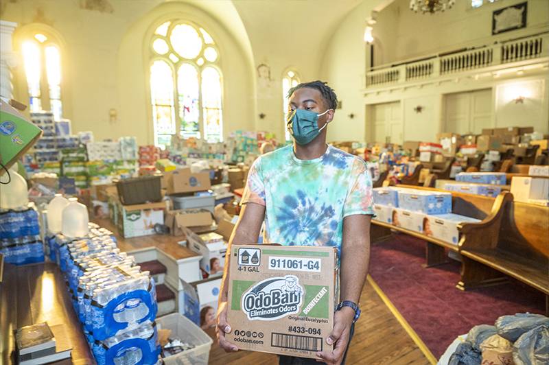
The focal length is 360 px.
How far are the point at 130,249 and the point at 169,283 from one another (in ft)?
1.46

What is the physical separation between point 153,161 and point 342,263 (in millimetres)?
7792

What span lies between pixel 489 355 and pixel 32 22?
12.4m

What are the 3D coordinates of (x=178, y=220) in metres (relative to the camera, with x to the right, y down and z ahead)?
(-0.92, 0.37, 3.43)

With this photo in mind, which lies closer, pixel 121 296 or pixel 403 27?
pixel 121 296

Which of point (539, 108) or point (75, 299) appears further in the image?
point (539, 108)

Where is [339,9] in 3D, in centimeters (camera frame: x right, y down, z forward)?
(271, -723, 1484)

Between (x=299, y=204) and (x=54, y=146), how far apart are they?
549 centimetres

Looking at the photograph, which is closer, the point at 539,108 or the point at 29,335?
the point at 29,335

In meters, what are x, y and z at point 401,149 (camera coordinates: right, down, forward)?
(3.92, -1.02, 10.95)

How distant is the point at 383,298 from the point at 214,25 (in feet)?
43.9

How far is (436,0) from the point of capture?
8.72 metres

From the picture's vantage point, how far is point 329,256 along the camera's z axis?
1.03 m

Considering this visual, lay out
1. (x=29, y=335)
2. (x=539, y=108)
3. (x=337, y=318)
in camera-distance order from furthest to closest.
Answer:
(x=539, y=108), (x=29, y=335), (x=337, y=318)

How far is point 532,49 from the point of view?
10398mm

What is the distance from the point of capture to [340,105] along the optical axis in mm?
16688

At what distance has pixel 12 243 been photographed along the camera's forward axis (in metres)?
2.21

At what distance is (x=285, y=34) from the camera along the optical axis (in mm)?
14641

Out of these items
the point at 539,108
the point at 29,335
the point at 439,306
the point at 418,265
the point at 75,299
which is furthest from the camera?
the point at 539,108

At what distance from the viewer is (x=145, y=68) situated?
12391mm

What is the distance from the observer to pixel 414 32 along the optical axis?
1565 cm

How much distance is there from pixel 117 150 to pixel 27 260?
11.4 feet

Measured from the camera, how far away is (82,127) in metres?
10.8
